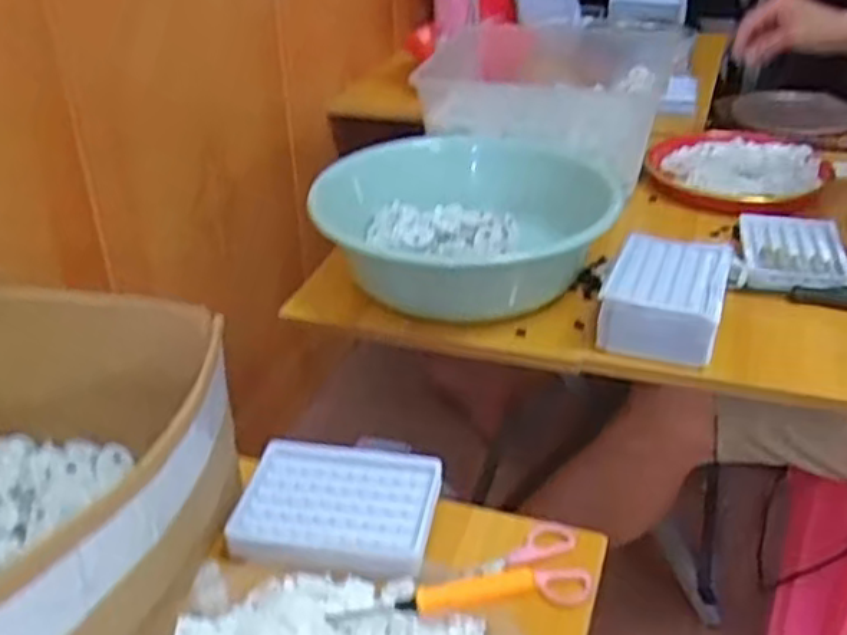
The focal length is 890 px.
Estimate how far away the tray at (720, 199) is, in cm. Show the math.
Opposite edges: (646, 172), (834, 172)
Physical size ≈ 23.3 cm
Apparent size = 834 - 646 = 188 px
Depth = focal length · physical size / apparent size = 890 · 23.3 / 188 = 110.3 cm
